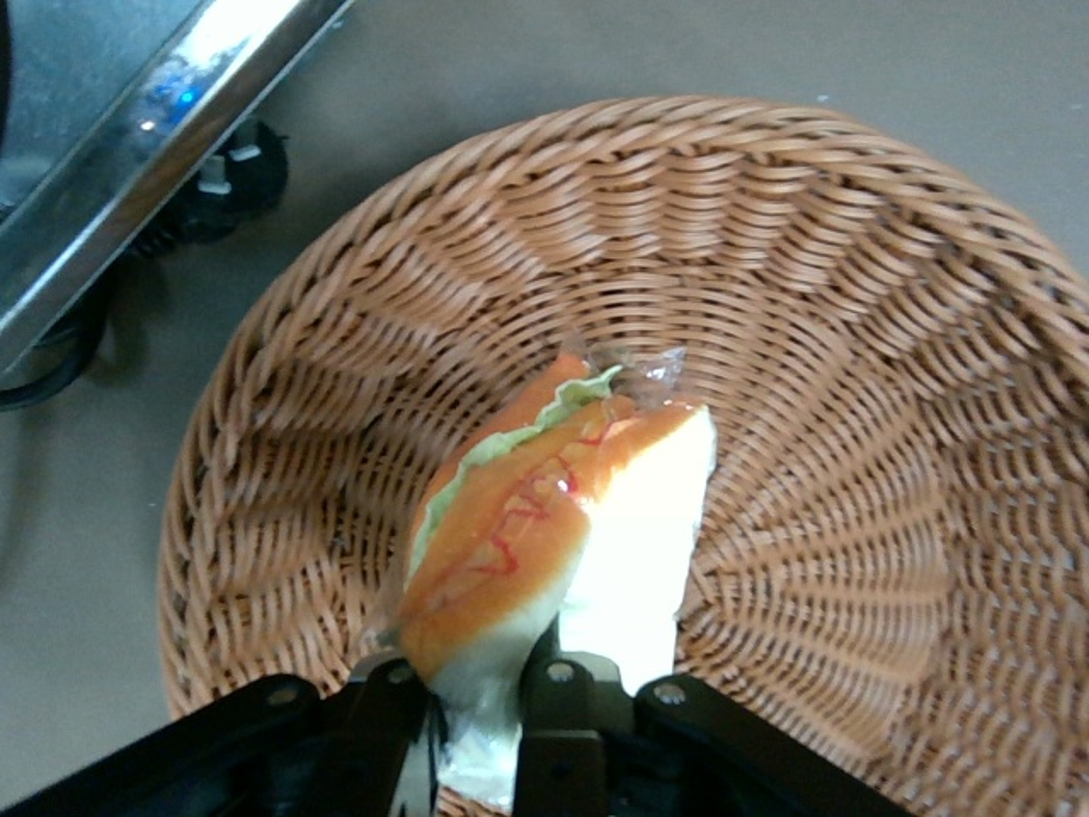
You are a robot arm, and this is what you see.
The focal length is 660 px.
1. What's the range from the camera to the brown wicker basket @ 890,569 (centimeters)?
The brown wicker basket @ 890,569 has a depth from the camera of 22.7 centimetres.
